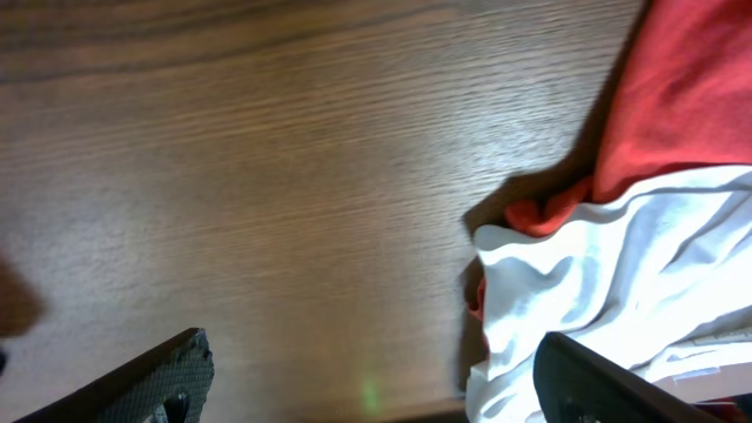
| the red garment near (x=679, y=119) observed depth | 14.4 centimeters |
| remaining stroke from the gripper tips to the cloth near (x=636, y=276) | 7.8 centimeters |
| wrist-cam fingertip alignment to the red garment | 11.7 centimeters to the right / 4.3 centimeters up |
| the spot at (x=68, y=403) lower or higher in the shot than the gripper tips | lower |
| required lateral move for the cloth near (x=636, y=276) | right |
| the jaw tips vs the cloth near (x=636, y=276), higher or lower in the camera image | lower |
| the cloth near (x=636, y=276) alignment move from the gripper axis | 12.3 centimeters to the right / 3.1 centimeters down |
